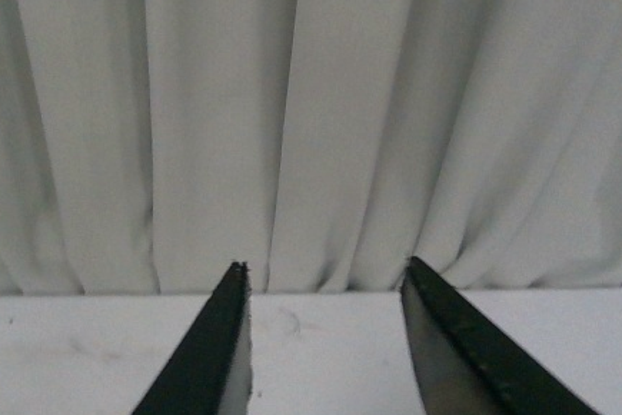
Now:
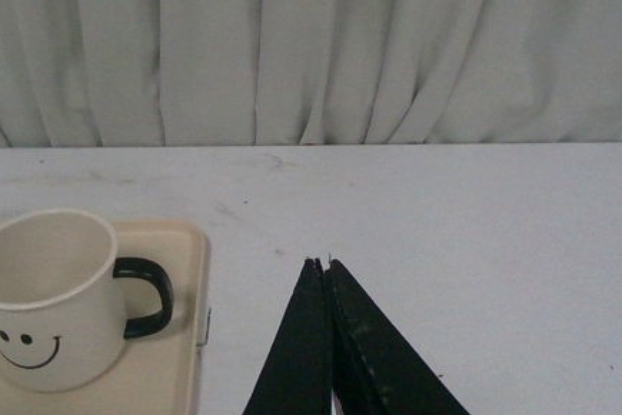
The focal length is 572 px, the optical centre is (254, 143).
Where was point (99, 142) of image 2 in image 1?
[80, 289]
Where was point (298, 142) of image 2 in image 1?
[318, 291]
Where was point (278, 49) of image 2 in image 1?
[299, 207]
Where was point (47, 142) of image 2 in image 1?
[18, 290]
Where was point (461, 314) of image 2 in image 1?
out of view
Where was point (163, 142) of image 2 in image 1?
[158, 290]
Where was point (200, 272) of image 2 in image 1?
out of view
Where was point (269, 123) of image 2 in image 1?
[285, 275]
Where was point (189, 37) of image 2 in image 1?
[189, 193]
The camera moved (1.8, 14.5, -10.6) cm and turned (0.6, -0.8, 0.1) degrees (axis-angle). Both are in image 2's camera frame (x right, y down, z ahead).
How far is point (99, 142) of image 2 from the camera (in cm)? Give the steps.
In image 1: (80, 289)
Lens distortion: small
Without the rotation = (80, 289) rotated by (-0.6, 0.8, -0.1) degrees = (88, 295)
Shift in y = 295 - 142 = 153 px
Pixels from centre = 295 - 143 = 152 px
Depth = (focal length * move down - pixels from centre * move ahead) / shift = (572 * 14.5 - 152 * (-10.6)) / 153 = (8294 - (-1611.2)) / 153 = 9905.2 / 153 = 64.7 cm
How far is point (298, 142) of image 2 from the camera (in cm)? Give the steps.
In image 1: (318, 291)
Lens distortion: small
Without the rotation = (318, 291) rotated by (-0.6, 0.8, -0.1) degrees = (327, 298)
Shift in y = 298 - 142 = 156 px
Pixels from centre = 298 - 143 = 155 px
Depth = (focal length * move down - pixels from centre * move ahead) / shift = (572 * 14.5 - 155 * (-10.6)) / 156 = (8294 - (-1643)) / 156 = 9937 / 156 = 63.7 cm
